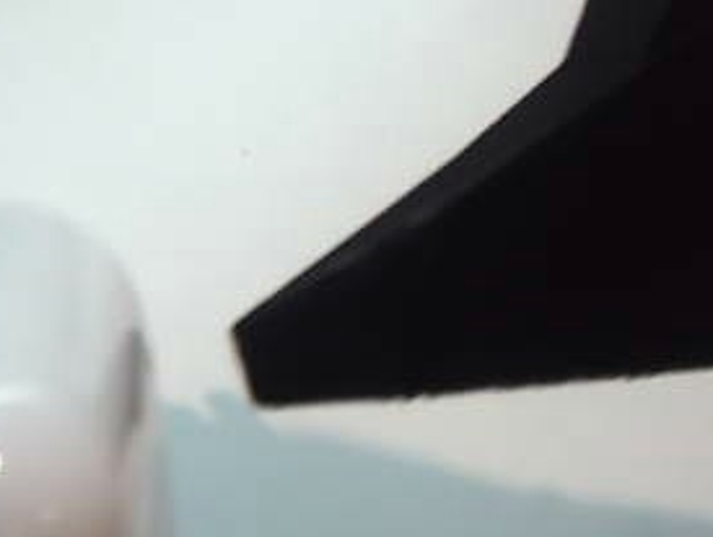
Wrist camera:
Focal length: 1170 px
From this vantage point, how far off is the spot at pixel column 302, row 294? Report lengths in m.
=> 0.128 m
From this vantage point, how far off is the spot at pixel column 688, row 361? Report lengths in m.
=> 0.153 m
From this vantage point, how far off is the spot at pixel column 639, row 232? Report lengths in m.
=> 0.145 m
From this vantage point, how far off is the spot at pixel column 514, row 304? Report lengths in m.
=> 0.140 m
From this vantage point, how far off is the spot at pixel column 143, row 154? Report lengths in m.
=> 0.316 m
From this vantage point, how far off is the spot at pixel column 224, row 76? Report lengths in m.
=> 0.350 m
